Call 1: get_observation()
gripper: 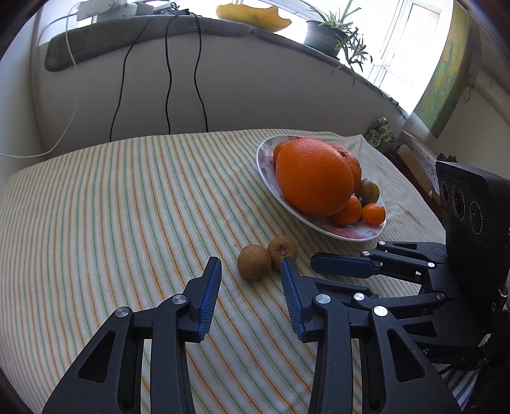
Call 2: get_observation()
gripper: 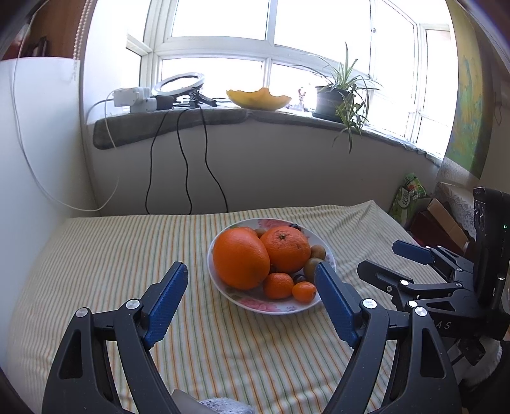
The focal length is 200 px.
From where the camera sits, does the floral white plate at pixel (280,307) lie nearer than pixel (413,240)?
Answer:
yes
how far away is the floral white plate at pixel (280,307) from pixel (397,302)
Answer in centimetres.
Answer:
13
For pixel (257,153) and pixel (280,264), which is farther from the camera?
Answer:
pixel (257,153)
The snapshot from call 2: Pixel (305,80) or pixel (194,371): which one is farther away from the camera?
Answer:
pixel (305,80)
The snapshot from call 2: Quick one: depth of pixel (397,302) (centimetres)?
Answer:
10
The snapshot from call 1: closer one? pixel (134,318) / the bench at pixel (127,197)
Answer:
pixel (134,318)
